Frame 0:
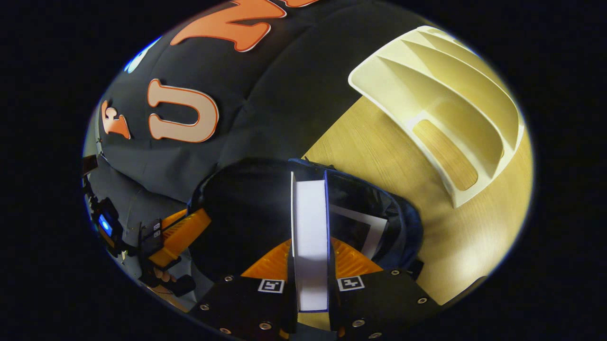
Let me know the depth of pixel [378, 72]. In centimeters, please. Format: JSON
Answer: {"estimate_cm": 18.1}
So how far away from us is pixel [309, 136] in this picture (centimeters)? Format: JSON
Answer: {"estimate_cm": 49.2}
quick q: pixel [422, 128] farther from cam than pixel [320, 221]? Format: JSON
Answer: {"estimate": true}
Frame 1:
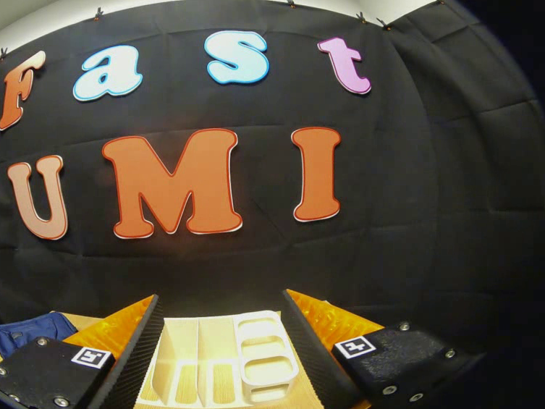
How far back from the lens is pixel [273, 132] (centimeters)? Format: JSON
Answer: {"estimate_cm": 72.5}
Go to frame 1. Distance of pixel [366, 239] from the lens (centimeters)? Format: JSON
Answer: {"estimate_cm": 84.6}
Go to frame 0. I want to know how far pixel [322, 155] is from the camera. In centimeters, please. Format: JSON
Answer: {"estimate_cm": 52.1}
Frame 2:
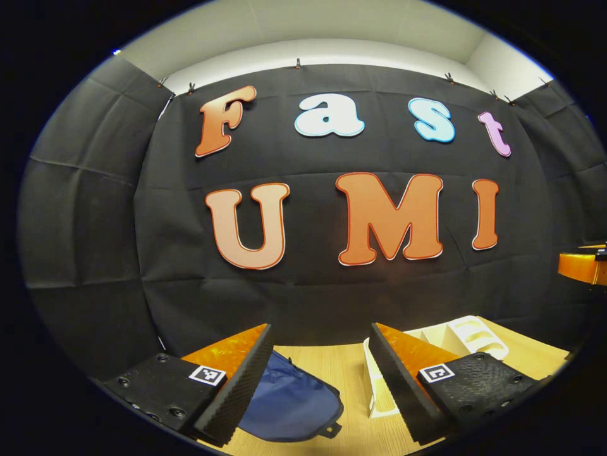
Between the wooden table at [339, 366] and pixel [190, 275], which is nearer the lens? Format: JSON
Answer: {"estimate": "wooden table at [339, 366]"}
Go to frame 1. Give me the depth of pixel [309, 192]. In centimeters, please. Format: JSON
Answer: {"estimate_cm": 77.0}
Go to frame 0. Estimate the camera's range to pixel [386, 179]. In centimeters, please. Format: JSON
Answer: {"estimate_cm": 29.4}
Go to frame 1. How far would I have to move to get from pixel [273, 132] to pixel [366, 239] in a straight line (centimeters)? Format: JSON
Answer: {"estimate_cm": 55.3}
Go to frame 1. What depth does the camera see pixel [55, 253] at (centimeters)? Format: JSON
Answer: {"estimate_cm": 55.3}
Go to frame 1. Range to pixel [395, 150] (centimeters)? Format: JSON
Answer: {"estimate_cm": 85.4}
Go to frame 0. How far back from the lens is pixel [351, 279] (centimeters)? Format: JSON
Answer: {"estimate_cm": 6.4}
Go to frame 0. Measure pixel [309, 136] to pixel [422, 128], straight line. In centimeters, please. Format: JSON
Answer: {"estimate_cm": 34.2}
